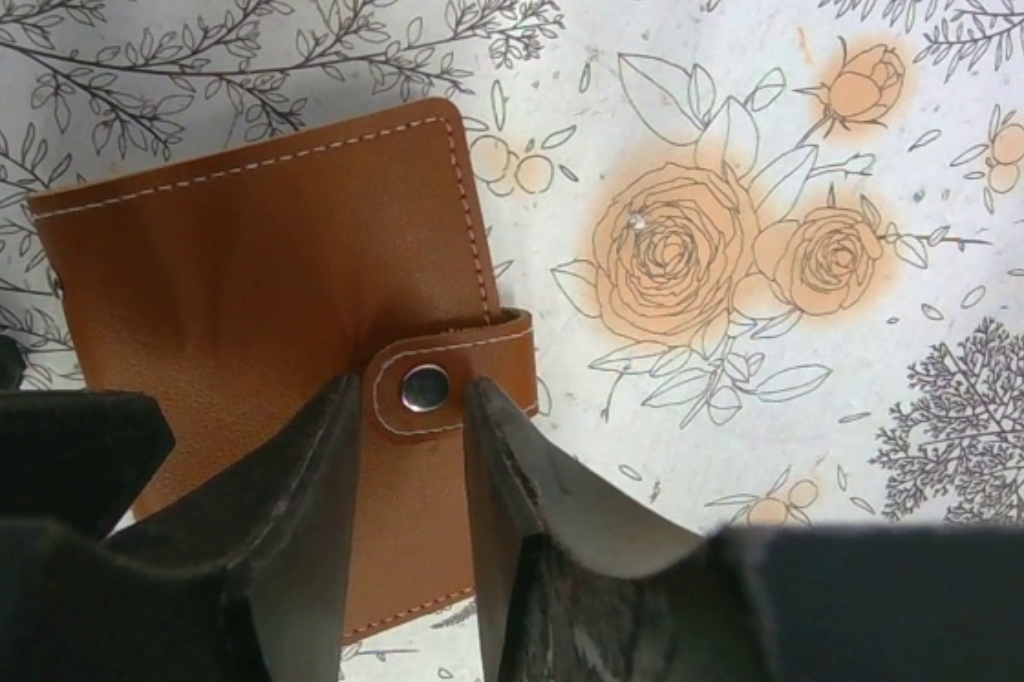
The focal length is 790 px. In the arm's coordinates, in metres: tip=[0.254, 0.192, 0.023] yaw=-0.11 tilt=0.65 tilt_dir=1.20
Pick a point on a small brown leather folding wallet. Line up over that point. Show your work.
Small brown leather folding wallet: at (269, 266)
Where the gripper would land: (411, 394)
Error right in the image ≈ -0.025 m
Error up in the image ≈ 0.025 m
Image right, in the arm's axes = (cos(yaw), sin(yaw)) = (cos(-0.11), sin(-0.11)) = (0.994, -0.110)
Image up, in the arm's axes = (-sin(yaw), cos(yaw)) = (0.110, 0.994)
Move = error right × image right + error up × image up = -0.025 × (0.994, -0.110) + 0.025 × (0.110, 0.994) = (-0.022, 0.028) m
Goal = tip + move = (0.254, 0.192) + (-0.022, 0.028) = (0.232, 0.220) m
Length of the move = √((-0.022)² + 0.028²) = 0.036 m
Lined up to begin with (within 0.02 m)? 0.036 ≥ 0.02, so no
